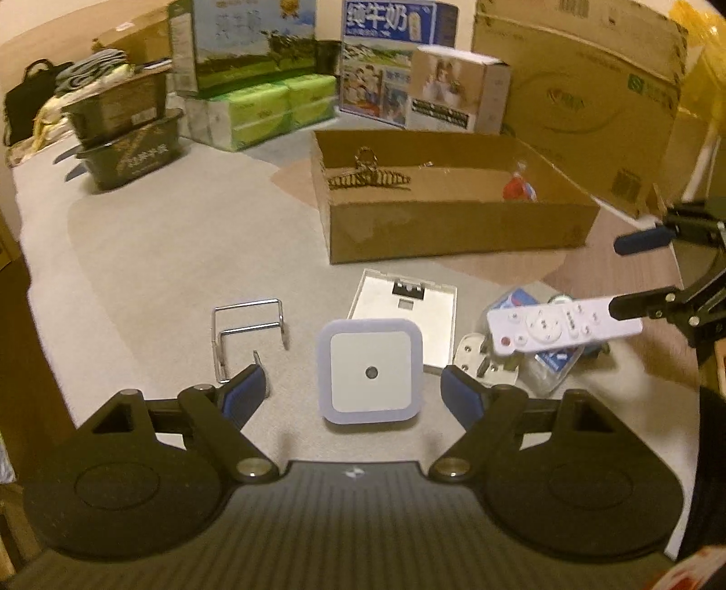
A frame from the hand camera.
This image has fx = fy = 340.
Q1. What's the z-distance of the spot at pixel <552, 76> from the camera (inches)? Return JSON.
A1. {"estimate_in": 16.6}

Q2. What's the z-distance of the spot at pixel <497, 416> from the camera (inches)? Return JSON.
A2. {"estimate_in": 3.1}

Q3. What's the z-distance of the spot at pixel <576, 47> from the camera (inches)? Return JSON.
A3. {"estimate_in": 14.2}

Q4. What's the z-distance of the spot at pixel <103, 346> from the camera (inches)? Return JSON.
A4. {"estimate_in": 9.3}

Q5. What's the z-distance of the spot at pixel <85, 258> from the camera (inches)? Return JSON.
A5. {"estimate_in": 12.4}

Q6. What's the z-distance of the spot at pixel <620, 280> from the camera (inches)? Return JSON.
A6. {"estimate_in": 13.1}

